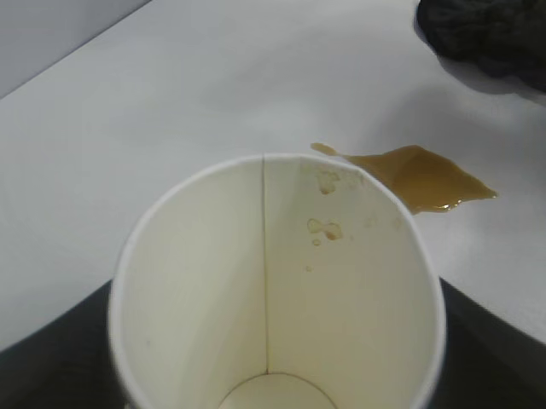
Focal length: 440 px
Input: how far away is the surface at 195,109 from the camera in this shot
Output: Looks like 29.1 cm.
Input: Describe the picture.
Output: A white cup with brown drops inside is in front of a brown spill on a pale surface, with a black object at the top right.
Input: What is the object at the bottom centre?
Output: It is a white cup with a seam down its inside.
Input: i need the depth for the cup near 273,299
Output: Roughly 14.4 cm from the viewpoint.
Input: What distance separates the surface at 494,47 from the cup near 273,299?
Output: It's about 23.6 cm.
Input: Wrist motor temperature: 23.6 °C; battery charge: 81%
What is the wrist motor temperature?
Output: The wrist motor temperature is 23.6 °C.
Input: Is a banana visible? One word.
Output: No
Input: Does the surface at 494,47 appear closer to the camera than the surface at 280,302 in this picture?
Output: Nope.
